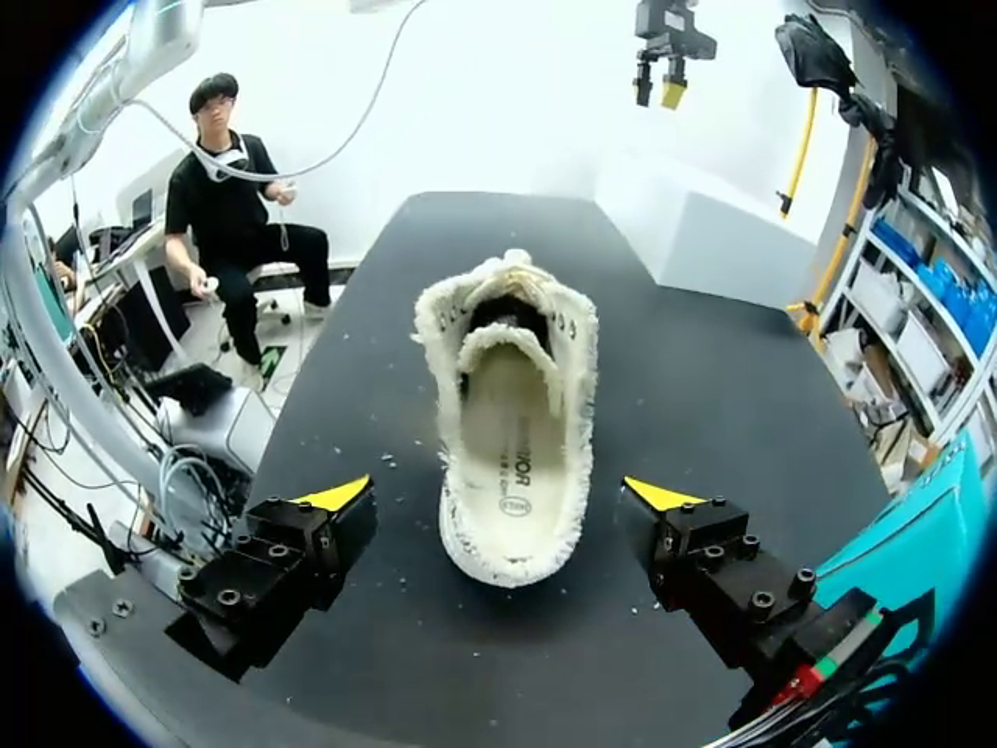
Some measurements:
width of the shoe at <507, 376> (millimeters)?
roughly 77 millimeters
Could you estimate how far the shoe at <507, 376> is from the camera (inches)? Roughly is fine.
roughly 9 inches
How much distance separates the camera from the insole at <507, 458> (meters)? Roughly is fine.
roughly 0.18 meters
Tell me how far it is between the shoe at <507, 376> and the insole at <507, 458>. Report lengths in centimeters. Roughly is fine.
roughly 6 centimeters
